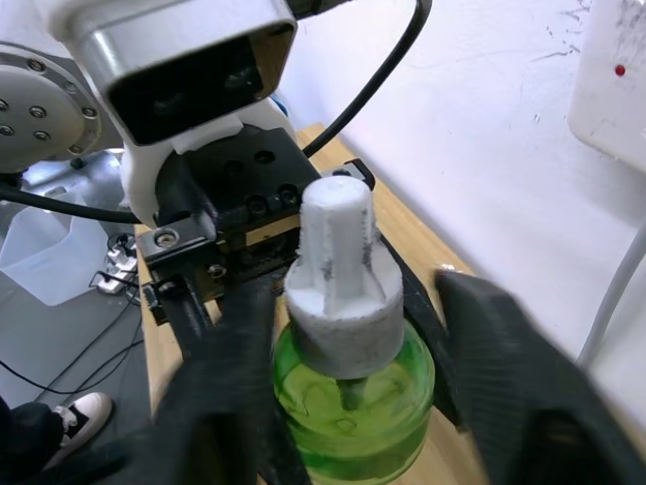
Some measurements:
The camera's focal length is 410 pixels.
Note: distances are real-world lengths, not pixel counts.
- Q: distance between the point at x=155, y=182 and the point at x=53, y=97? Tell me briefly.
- 0.069 m
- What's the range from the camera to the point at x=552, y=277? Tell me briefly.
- 0.279 m from the camera.
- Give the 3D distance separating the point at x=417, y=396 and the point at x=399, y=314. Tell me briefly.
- Straight line: 0.023 m.
